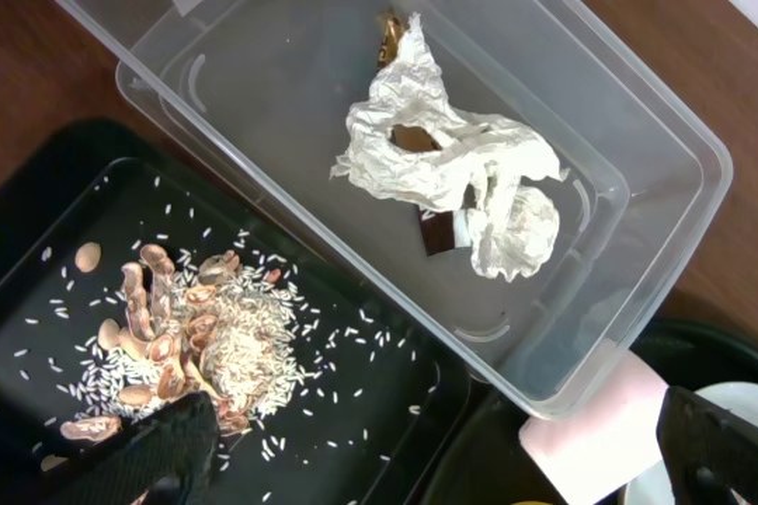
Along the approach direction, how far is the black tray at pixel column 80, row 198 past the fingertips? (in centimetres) Roughly 18.8 cm.
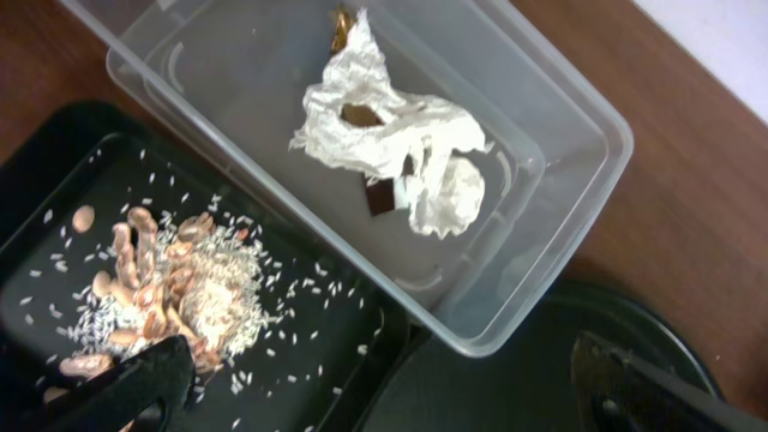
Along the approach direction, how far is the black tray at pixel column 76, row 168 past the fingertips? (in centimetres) Roughly 18.9 cm.
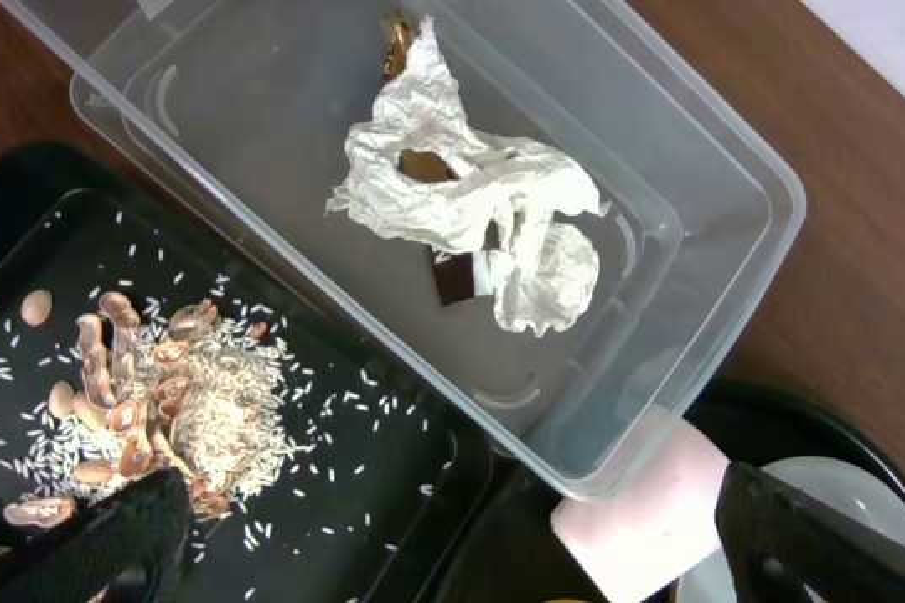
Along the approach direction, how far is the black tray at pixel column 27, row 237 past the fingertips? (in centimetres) Roughly 18.8 cm.
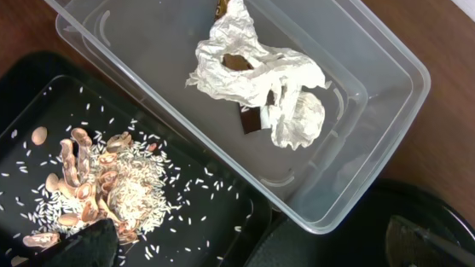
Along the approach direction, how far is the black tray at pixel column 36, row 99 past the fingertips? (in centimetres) Roughly 18.9 cm.
